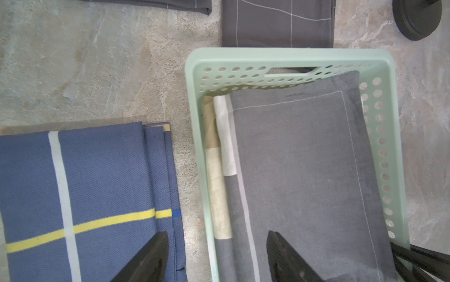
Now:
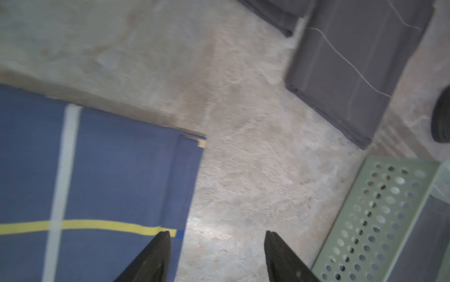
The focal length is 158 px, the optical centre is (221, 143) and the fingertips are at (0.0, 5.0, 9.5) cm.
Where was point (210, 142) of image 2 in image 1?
[175, 125]
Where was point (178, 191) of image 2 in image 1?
[160, 174]
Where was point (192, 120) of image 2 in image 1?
[152, 113]
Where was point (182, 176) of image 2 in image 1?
[159, 160]
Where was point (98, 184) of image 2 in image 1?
[91, 187]
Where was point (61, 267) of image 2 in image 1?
[83, 267]
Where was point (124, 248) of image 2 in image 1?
[130, 236]
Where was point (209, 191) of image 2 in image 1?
[190, 167]
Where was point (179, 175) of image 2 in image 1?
[156, 160]
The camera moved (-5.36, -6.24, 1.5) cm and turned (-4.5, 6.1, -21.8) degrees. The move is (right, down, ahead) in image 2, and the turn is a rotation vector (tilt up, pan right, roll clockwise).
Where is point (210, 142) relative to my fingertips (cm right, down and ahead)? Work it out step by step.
Match in image 1: (175, 125)
Lens distortion: small
Without the rotation = (175, 125) rotated by (4.5, -6.1, 21.8) degrees = (169, 92)
Parallax in y = 92 − 142 = -50 px
Pixels from centre = 92 − 143 = -51 px
Depth = (focal length × move down − pixels from centre × move ahead) / parallax = (158 × (-6.24) − (-51) × 1.5) / (-50) = (-985.92 − (-76.5)) / (-50) = -909.42 / (-50) = 18.2 cm
Right of the camera = (x − centre x) × depth / focal length = (210 − 221) × 18.2 / 158 = -1.3 cm
Down from the camera = (y − centre y) × depth / focal length = (142 − 143) × 18.2 / 158 = -0.1 cm
From the fingertips = (right, down, depth) − fingertips = (-1.3, -0.1, 18.2) − (0.0, 5.0, 9.5) = (-1.3, -5.1, 8.7) cm
Would closing now pinch that exact spot? no
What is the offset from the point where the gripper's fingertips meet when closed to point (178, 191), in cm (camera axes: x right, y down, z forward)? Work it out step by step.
Match in image 1: (160, 174)
Lens distortion: small
Without the rotation = (160, 174) rotated by (4.5, -6.1, 21.8) degrees = (135, 134)
Parallax in y = 134 − 191 = -57 px
Pixels from centre = 134 − 143 = -9 px
Depth = (focal length × move down − pixels from centre × move ahead) / parallax = (158 × (-6.24) − (-9) × 1.5) / (-57) = (-985.92 − (-13.5)) / (-57) = -972.42 / (-57) = 17.1 cm
Right of the camera ≈ -4.7 cm
Down from the camera ≈ 4.8 cm
From the fingertips = (right, down, depth) − fingertips = (-4.7, 4.8, 17.1) − (0.0, 5.0, 9.5) = (-4.7, -0.2, 7.6) cm
Would closing now pinch that exact spot? no
